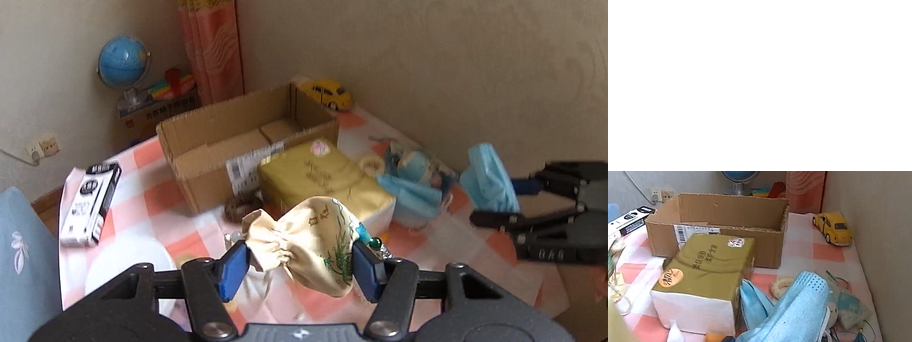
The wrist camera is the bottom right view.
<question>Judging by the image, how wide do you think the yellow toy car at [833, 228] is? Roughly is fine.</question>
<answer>0.05 m</answer>
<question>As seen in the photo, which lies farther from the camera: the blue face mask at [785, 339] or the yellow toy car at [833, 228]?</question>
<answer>the yellow toy car</answer>
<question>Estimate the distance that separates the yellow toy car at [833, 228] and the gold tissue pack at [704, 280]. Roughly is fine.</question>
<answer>0.28 m</answer>
